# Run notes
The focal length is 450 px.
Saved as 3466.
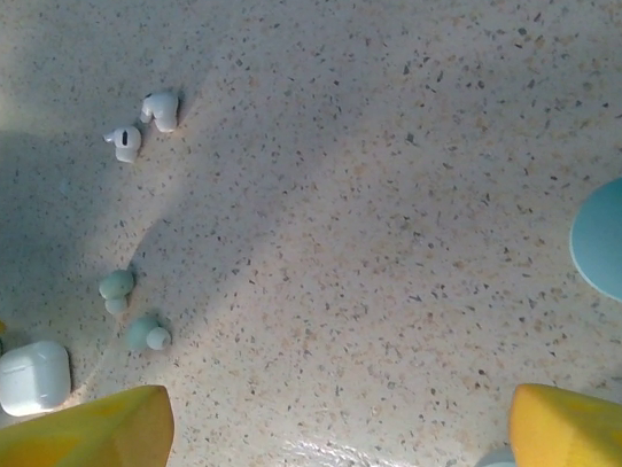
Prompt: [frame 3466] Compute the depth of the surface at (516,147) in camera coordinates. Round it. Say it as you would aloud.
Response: seventeen centimetres

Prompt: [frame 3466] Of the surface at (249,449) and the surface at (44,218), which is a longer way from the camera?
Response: the surface at (44,218)

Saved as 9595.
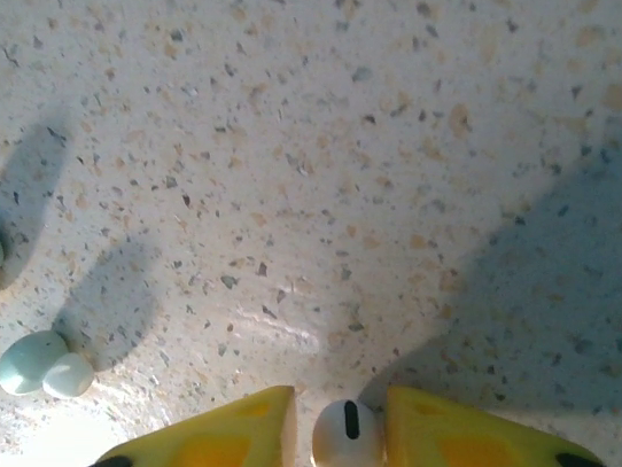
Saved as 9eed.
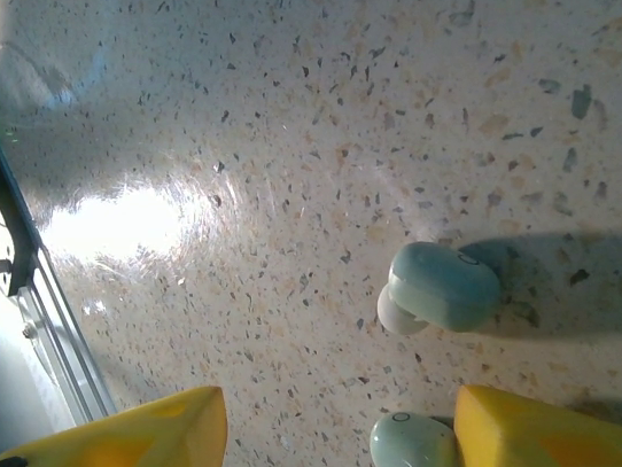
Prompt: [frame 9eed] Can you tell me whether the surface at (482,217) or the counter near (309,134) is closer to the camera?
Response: the surface at (482,217)

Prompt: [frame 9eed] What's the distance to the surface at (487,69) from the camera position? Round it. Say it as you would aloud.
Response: eight centimetres

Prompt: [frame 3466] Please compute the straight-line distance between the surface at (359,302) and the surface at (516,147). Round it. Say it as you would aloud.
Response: nine centimetres

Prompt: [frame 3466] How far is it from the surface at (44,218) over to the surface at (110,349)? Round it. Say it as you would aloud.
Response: twelve centimetres

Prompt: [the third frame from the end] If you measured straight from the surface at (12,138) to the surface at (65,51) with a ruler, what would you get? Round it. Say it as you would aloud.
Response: nine centimetres

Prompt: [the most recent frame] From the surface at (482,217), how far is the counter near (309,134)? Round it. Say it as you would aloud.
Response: five centimetres

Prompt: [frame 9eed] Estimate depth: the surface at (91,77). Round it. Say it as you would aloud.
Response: twenty centimetres

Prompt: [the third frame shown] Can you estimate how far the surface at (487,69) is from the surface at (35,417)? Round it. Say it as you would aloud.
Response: forty-four centimetres

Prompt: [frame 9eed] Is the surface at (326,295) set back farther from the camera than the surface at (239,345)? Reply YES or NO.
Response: NO

